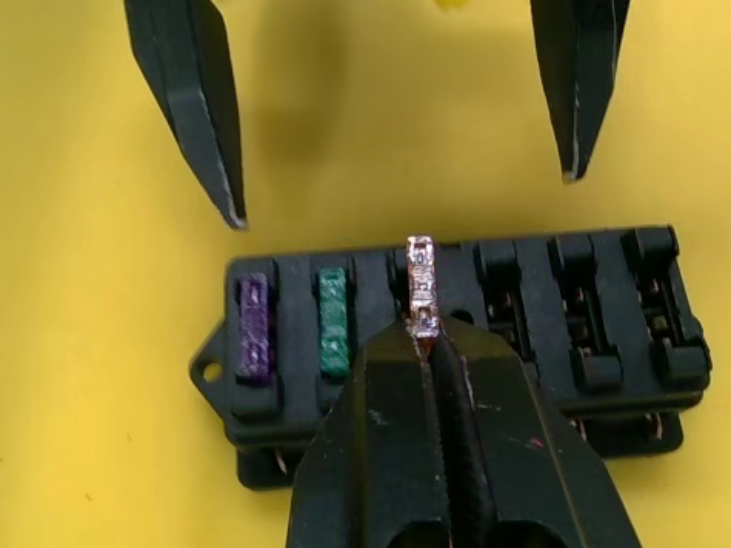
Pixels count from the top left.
The spot at pixel (283, 111) is how far from the camera? No need to be exact. Approximately 17 centimetres.
For the log: distance between the spot at pixel (334, 5) and the spot at pixel (454, 205)? No need to be exact. Approximately 8 centimetres.
For the log: distance between the spot at pixel (671, 347) and the spot at pixel (587, 468)? No need to be exact. Approximately 5 centimetres.
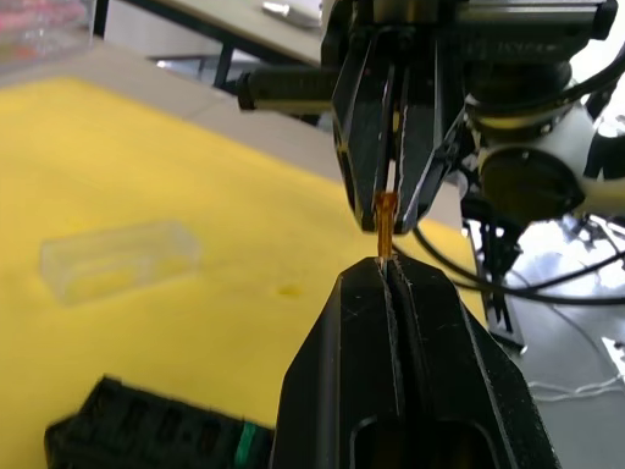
The spot at pixel (429, 371) is how far from the camera? No need to be exact. Approximately 6 centimetres.
For the log: distance between the spot at pixel (134, 426) and the spot at pixel (353, 276)? No need to be exact. Approximately 16 centimetres.
For the log: distance between the spot at pixel (429, 371) and the spot at pixel (70, 459)? No need to be exact. Approximately 18 centimetres.
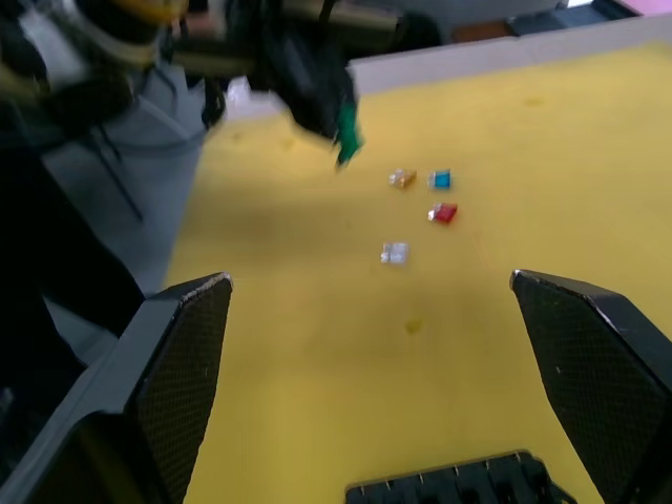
The spot at pixel (123, 74) is how far from the camera? No need to be exact. Approximately 31 centimetres.
For the log: distance between the spot at pixel (612, 420) and the spot at pixel (37, 20)? No need to be exact. Approximately 37 centimetres.
For the log: distance between the spot at pixel (123, 74) and the spot at pixel (191, 466)? No need to be exact. Approximately 32 centimetres.
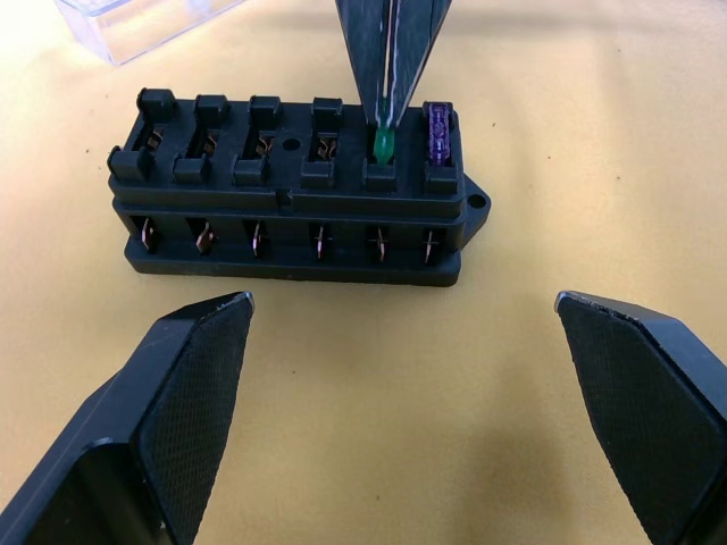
The spot at pixel (194, 499) is how far from the camera? No need to be exact. Approximately 7 centimetres.
For the log: distance between the spot at pixel (426, 338) and the spot at pixel (306, 270)? No need to be exact. Approximately 4 centimetres.
For the log: distance between the spot at pixel (468, 203) and the spot at pixel (217, 44)? No need to be exact. Approximately 14 centimetres.
